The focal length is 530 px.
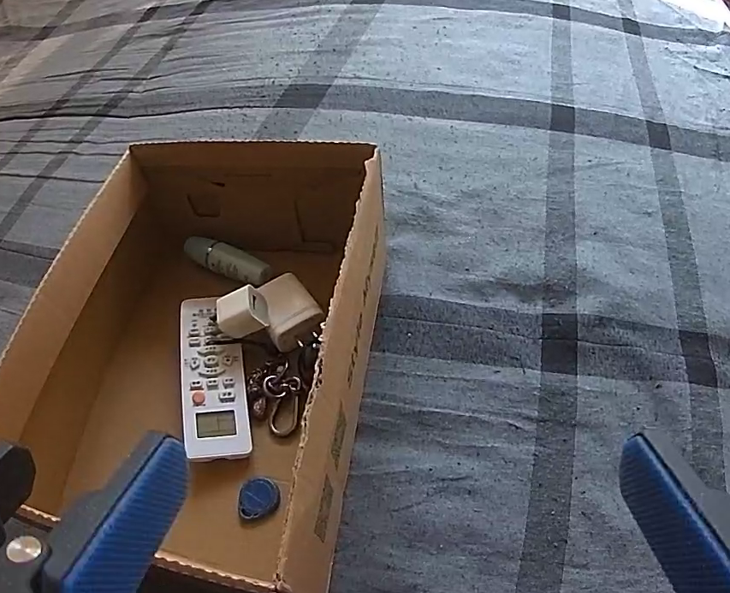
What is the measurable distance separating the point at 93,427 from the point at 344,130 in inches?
15.48

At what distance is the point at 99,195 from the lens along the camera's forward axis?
37.1cm

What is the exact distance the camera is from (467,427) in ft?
1.149

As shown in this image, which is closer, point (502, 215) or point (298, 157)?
point (298, 157)

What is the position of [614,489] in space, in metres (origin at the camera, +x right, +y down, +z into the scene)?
(0.163, 0.131, 0.306)

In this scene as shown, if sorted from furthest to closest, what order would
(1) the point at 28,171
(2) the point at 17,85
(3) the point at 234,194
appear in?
1. (2) the point at 17,85
2. (1) the point at 28,171
3. (3) the point at 234,194

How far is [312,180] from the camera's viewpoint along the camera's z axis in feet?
1.310

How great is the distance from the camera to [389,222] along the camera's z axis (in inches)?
18.60

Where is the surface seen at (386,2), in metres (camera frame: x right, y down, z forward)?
(0.027, -0.472, 0.752)

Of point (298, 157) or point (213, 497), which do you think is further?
point (298, 157)

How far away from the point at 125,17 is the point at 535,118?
2.654ft

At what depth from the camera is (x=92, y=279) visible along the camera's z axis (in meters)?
0.362

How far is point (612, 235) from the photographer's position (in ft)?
1.434

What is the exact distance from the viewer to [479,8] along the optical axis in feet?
2.361

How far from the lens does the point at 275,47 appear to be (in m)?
0.701

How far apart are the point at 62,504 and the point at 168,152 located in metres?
0.292

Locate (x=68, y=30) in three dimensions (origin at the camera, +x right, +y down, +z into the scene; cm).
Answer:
(-63.3, -54.6, 87.4)

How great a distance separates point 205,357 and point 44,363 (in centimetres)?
12.2

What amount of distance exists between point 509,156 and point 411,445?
0.318 metres

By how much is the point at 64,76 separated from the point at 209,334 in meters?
0.684

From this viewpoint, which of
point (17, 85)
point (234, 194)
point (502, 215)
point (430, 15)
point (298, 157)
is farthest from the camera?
point (17, 85)

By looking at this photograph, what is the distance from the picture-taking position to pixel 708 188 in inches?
18.21

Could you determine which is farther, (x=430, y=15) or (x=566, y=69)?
(x=430, y=15)
